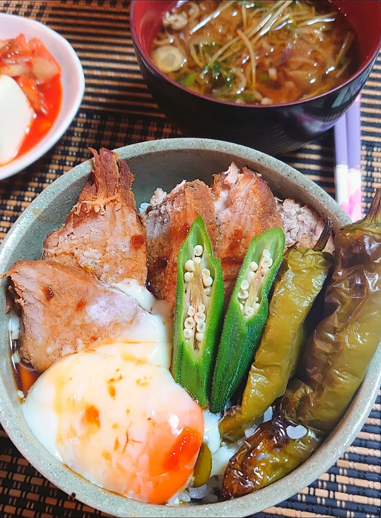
For the soft boiled egg at <118, 420>, the width is 58 millimetres.
The longest measurement of the blistered shishito pepper at <281, 332> is around 80 millimetres.
Of the soft boiled egg at <118, 420> and the chopstick at <348, 161>, the more remote from the camera is the chopstick.
